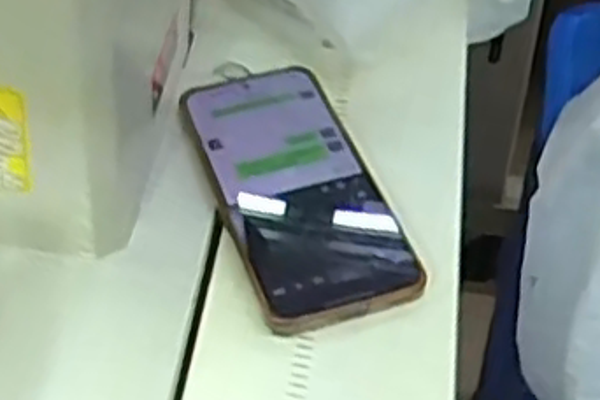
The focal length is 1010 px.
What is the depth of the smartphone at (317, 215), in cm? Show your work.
Edges: (248, 74), (355, 317)
Actual span parallel to the image plane ≈ 13.0 cm
Apparent span = sqrt((355 - 248)^2 + (317 - 74)^2) = 266 px
Distance from the camera = focal length * actual span / apparent span = 1010 * 13.0 / 266 = 49.4 cm
